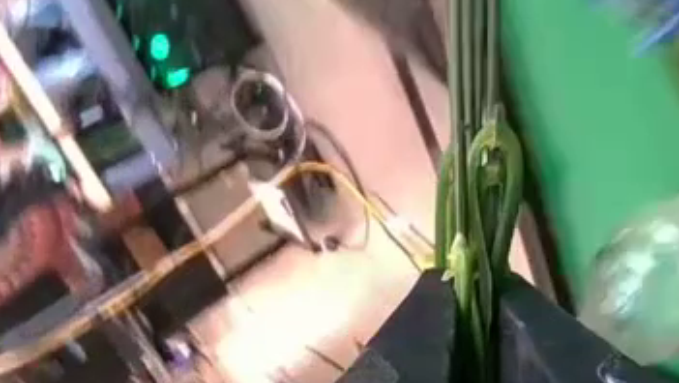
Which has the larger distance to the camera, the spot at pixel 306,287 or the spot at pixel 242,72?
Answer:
the spot at pixel 306,287
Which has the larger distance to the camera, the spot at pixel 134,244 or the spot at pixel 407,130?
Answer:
the spot at pixel 134,244
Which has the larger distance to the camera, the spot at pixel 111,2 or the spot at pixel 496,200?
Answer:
the spot at pixel 111,2
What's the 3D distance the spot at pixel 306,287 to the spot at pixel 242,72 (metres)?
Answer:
1.6 metres
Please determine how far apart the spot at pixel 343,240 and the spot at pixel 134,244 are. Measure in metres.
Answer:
0.9 metres
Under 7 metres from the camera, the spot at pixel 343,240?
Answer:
yes
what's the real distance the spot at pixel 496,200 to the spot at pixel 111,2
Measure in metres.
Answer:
2.5 metres
